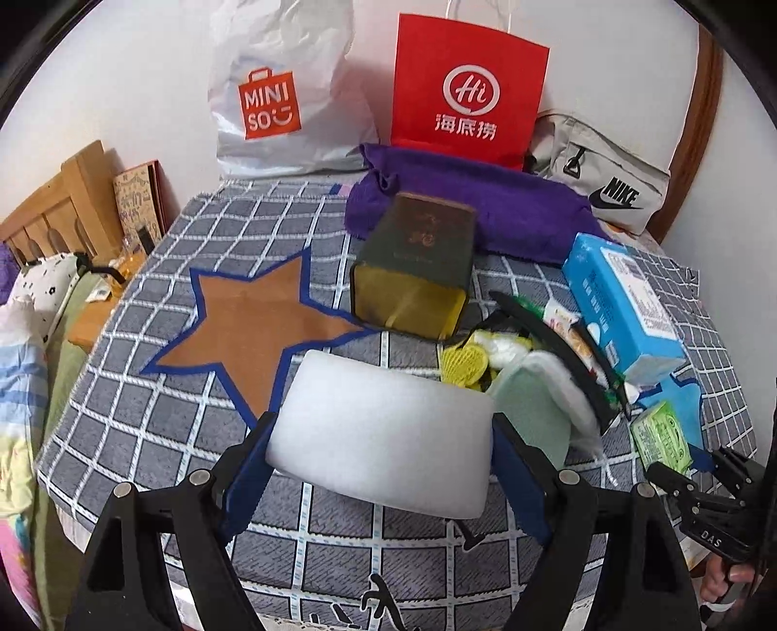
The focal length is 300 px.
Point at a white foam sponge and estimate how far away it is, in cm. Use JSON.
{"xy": [384, 432], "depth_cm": 9.7}
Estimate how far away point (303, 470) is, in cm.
8.7
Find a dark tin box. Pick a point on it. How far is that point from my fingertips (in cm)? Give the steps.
Where the fingertips would meet: at (383, 415), depth ≈ 13.1 cm
Dark tin box: at (418, 272), depth ≈ 18.3 cm
Ahead = object depth - fingertip depth = 18.3 - 13.1 = 5.2 cm
Right of the fingertips ≈ 2.2 cm
Down from the fingertips ≈ -7.5 cm
Total distance = √(ahead² + right² + down²) = √(5.2² + 2.2² + (-7.5)²) = 9.4 cm
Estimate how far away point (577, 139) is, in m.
0.345
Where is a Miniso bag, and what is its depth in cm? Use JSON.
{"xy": [277, 92], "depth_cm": 26.0}
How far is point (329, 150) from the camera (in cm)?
35.7
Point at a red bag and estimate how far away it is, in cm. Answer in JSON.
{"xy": [469, 92], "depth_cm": 31.6}
